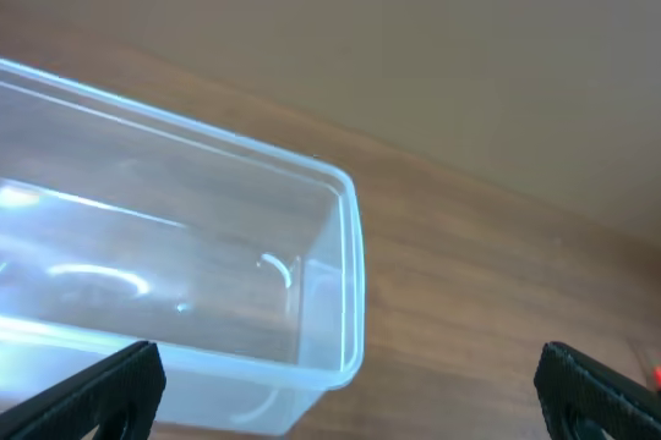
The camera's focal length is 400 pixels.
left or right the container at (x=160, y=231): Left.
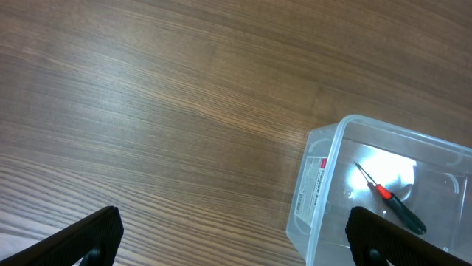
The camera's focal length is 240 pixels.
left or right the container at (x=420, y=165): Right.
